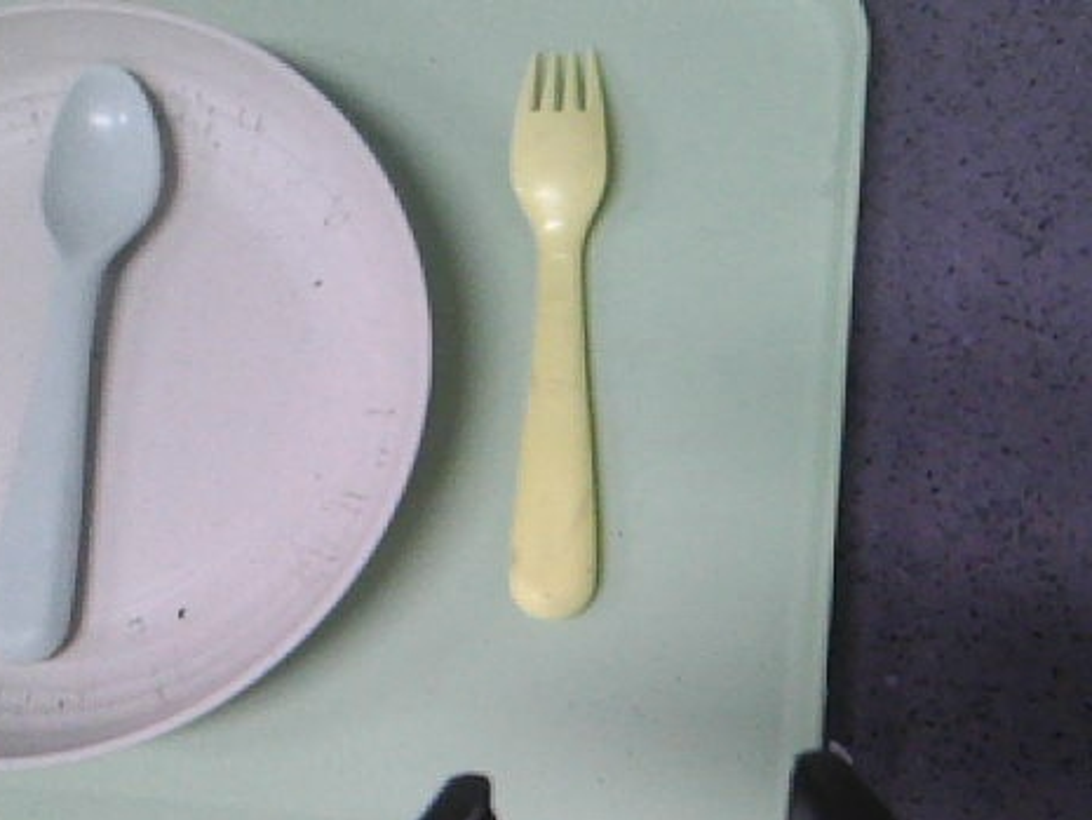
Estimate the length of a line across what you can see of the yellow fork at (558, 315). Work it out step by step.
True span: about 15.7 cm
Endpoints: (558, 57), (558, 616)
Apparent span = 616 - 57 = 559 px
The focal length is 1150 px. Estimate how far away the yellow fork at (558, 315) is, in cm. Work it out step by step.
Distance = focal length * true span / apparent span = 1150 * 15.7 / 559 = 32.3 cm
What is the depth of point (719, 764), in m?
0.286
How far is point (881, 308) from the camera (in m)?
0.309
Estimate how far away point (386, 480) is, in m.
0.288
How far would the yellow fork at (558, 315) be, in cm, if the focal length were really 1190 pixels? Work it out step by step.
Distance = focal length * true span / apparent span = 1190 * 15.7 / 559 = 33.4 cm
